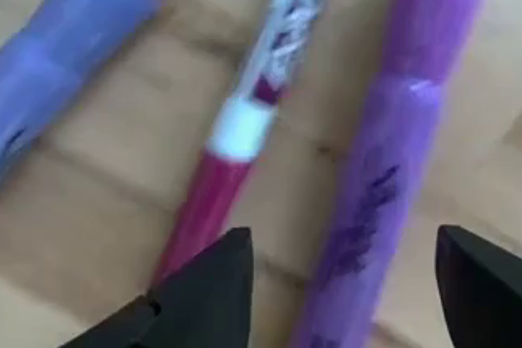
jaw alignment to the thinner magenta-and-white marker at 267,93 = left by 0.6 inches, then up by 1.2 inches
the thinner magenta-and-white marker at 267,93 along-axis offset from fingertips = 0.5 inches
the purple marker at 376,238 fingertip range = 0.3 inches
